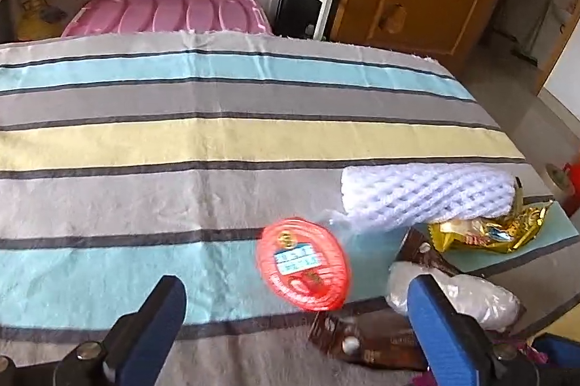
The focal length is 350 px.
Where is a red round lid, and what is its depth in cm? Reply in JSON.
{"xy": [301, 261], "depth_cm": 14.8}
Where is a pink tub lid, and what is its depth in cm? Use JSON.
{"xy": [153, 10], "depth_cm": 80.8}
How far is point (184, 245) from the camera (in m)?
0.172
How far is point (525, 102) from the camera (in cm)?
191.4
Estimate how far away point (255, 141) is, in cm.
23.8
